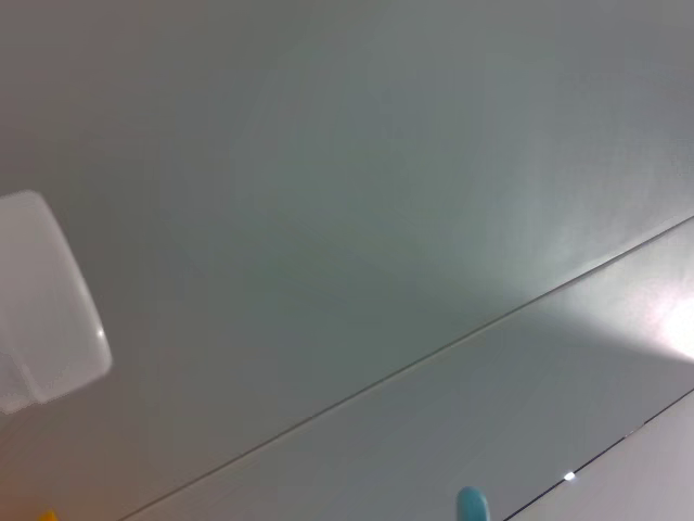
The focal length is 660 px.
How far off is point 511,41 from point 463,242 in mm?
172

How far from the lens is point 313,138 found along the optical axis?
1.465ft

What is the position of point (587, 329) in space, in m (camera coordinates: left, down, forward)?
(-0.294, 0.079, 0.791)

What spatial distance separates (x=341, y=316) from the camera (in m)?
0.544

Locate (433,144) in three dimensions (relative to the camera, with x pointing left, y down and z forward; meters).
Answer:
(-0.072, -0.091, 0.509)

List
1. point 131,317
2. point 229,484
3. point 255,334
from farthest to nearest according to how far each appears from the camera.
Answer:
1. point 229,484
2. point 255,334
3. point 131,317

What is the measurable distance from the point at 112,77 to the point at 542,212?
417mm

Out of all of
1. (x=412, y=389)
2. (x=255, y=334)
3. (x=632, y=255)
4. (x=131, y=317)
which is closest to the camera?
(x=131, y=317)

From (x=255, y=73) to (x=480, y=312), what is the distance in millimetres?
355

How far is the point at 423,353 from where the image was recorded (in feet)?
2.078

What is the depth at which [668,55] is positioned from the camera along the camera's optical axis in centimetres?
61.8

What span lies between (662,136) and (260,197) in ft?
1.493

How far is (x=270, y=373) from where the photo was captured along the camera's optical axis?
0.531 m

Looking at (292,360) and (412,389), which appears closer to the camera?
(292,360)

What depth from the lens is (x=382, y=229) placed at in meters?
0.523

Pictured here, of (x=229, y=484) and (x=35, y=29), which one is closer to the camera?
(x=35, y=29)

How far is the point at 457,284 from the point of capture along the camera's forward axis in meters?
0.611

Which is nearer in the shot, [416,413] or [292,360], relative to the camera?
[292,360]

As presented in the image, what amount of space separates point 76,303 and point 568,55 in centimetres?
52.6

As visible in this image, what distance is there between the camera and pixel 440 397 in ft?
2.249

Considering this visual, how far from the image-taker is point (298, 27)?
403mm

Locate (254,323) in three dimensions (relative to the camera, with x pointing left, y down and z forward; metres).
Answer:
(0.064, 0.046, 0.497)

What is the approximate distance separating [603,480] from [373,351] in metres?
0.576
